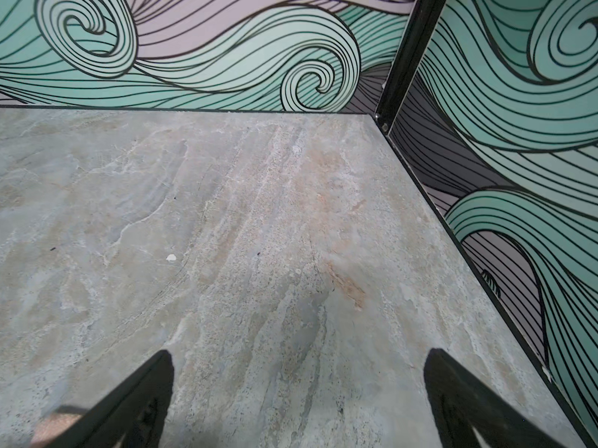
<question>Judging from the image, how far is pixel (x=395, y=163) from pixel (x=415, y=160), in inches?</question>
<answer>1.8 inches.</answer>
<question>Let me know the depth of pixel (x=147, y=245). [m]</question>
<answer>0.242 meters.</answer>
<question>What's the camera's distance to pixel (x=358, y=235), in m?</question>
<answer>0.295 meters.</answer>
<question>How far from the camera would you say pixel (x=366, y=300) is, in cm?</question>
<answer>24.8 centimeters.</answer>
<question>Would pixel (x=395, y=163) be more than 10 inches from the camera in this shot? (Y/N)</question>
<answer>Y.</answer>
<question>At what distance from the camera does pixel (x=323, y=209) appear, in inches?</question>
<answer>12.2 inches.</answer>
